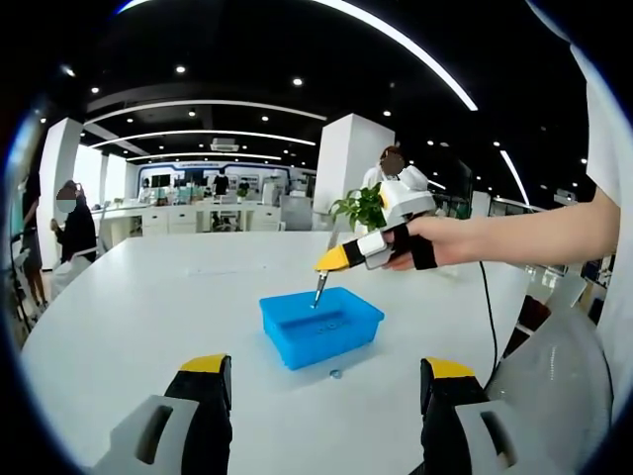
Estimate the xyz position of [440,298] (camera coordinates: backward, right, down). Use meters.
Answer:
(-0.521, 0.320, 0.116)

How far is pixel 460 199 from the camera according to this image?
1634 millimetres

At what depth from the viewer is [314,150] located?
4.856 metres

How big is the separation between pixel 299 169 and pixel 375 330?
518.9cm

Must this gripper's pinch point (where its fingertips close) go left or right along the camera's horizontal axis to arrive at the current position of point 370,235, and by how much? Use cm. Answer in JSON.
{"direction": "right", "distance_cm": 4.9}

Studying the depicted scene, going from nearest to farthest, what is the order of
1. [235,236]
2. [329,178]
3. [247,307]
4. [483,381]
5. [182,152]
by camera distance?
[483,381], [247,307], [235,236], [329,178], [182,152]

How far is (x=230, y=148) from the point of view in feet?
14.239

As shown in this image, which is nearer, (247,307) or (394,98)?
(247,307)

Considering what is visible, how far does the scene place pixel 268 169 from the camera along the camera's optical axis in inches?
184.58

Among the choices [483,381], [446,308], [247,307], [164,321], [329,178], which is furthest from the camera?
[329,178]

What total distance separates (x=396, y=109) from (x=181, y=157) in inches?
208.79

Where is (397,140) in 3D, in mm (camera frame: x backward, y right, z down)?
(-3741, 1478, -2496)

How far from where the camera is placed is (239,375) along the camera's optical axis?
221mm

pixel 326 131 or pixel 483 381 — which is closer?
pixel 483 381

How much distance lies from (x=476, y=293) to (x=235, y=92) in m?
3.994

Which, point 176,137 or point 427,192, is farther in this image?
point 176,137

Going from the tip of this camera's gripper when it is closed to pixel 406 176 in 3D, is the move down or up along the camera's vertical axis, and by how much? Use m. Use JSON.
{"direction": "up", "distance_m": 0.169}

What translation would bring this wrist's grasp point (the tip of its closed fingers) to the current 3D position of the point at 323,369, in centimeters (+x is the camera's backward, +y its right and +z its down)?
(-14.3, -0.8, 9.6)

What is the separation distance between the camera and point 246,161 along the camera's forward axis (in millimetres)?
4649

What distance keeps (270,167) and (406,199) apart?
17.017ft

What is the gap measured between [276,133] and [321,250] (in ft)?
15.432

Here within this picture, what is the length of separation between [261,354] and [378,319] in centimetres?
18.6

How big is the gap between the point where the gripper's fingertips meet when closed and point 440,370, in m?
0.063

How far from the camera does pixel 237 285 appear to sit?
0.466m

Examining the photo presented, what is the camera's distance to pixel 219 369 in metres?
0.080

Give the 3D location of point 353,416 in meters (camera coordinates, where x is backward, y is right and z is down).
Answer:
(-0.185, 0.030, 0.180)

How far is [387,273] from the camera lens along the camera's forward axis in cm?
68.3
